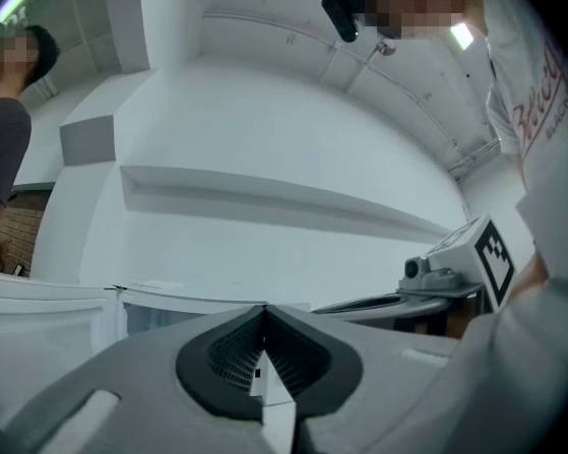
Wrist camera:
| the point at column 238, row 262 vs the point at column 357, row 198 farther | the point at column 357, row 198 |
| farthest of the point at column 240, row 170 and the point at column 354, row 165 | the point at column 354, row 165 |
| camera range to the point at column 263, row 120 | 0.790 meters |
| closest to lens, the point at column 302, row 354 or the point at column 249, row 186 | the point at column 302, row 354 |
